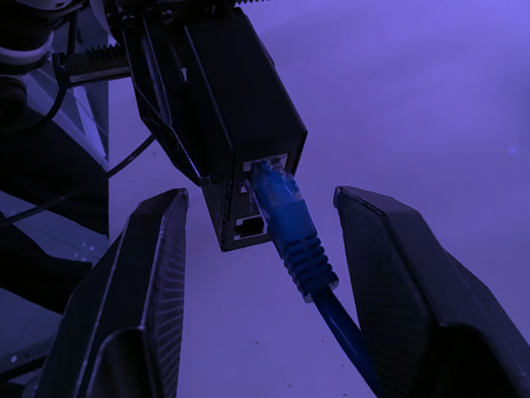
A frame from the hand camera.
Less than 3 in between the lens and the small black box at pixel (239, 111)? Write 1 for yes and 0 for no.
0

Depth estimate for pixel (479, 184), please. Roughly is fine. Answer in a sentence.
I'd estimate 11 in.

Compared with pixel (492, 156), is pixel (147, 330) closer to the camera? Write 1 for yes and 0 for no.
1

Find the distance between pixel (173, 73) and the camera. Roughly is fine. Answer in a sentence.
The depth is 5 in.

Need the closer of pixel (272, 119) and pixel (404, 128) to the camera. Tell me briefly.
Pixel (272, 119), it seems.

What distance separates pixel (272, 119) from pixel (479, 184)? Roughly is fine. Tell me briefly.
8 in or so.

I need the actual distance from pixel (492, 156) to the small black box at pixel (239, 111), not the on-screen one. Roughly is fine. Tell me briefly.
Approximately 9 in.

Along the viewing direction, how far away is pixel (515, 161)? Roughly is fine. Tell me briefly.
Estimated at 11 in.

